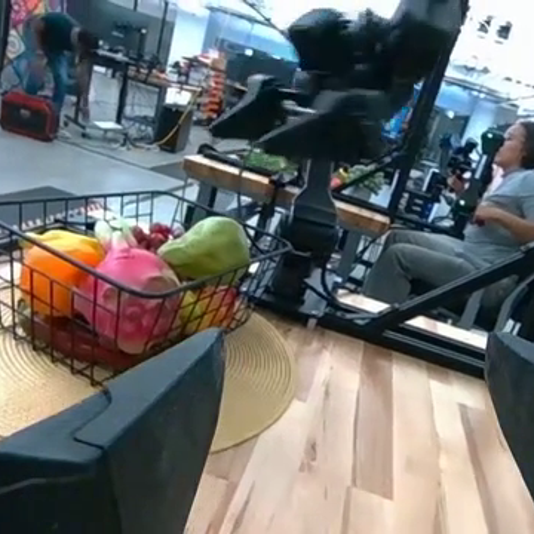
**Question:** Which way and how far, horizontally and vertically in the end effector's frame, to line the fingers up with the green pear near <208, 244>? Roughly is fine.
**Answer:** left by 130 millimeters; down by 89 millimeters

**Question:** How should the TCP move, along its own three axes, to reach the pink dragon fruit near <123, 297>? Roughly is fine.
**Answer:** left by 178 millimeters; down by 104 millimeters; forward by 276 millimeters

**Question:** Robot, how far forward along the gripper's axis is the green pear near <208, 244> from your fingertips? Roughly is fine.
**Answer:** 382 millimeters

